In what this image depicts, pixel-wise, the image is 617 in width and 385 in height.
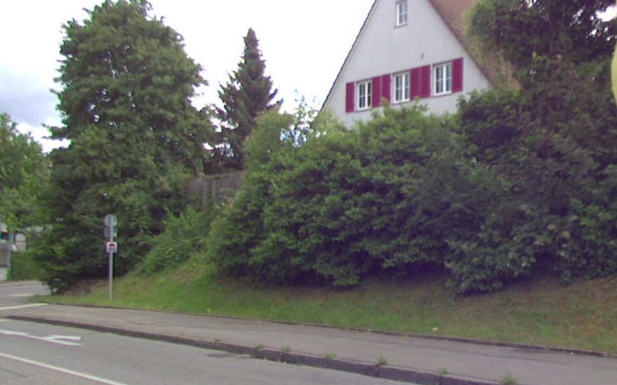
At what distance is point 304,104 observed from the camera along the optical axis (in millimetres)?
19253

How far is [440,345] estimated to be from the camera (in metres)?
11.3

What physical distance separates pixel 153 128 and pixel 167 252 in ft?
20.5

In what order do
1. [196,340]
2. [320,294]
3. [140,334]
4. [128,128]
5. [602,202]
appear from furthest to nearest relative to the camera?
[128,128]
[320,294]
[140,334]
[196,340]
[602,202]

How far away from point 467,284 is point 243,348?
14.2 feet

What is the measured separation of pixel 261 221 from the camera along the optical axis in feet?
59.9

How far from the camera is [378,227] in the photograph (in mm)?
14995

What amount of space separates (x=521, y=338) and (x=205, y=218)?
17032mm

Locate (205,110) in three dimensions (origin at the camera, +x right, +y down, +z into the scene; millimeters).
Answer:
(-4257, -3353, 30839)

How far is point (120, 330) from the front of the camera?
51.7 ft

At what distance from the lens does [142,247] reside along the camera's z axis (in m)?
25.9

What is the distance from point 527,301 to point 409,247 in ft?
10.3

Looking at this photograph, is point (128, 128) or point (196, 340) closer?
point (196, 340)

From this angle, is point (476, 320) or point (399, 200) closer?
point (476, 320)

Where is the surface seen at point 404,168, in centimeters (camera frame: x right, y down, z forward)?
(218, -54, 1555)

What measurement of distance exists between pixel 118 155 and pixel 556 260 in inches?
757

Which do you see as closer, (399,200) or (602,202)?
(602,202)

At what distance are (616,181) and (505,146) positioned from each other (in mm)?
4902

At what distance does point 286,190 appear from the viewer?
17.3 meters

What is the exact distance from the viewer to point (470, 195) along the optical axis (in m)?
13.7

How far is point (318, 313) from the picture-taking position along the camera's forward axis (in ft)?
49.9

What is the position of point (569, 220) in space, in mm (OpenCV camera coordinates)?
(5060, 506, 12790)

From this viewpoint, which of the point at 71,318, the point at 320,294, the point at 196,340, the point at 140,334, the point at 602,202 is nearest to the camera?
the point at 602,202
